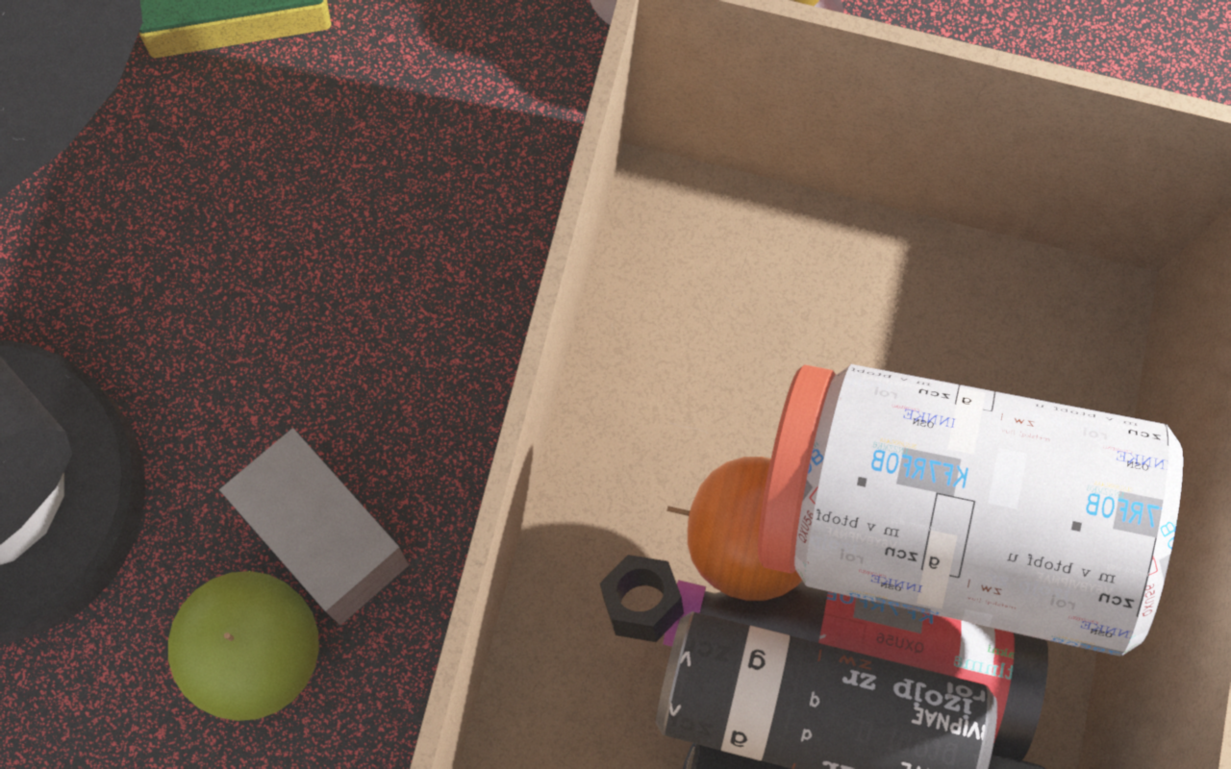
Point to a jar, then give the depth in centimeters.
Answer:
(972, 505), 58.4 centimeters

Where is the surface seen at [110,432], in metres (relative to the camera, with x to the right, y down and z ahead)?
(-0.237, 0.022, 0.754)

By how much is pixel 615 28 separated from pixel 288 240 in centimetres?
23.5

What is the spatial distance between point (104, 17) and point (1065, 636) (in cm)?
39.8

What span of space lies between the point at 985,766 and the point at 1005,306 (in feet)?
0.883

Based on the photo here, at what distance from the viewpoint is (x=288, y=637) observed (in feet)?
2.342

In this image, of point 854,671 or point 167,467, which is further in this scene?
point 167,467

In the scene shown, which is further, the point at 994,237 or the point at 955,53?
the point at 994,237

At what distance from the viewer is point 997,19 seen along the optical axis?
86.9cm

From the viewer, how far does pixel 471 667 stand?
672 mm

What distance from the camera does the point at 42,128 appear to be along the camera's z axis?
1.465 ft

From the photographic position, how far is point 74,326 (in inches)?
31.60

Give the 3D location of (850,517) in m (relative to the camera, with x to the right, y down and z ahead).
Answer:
(0.087, 0.049, 0.594)

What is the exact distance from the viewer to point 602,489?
789 mm

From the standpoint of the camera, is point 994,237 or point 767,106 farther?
point 994,237

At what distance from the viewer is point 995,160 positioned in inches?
29.72

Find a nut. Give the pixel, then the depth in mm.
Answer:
(641, 576), 717 mm

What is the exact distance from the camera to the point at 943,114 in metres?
0.725

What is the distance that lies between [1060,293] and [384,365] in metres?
0.347
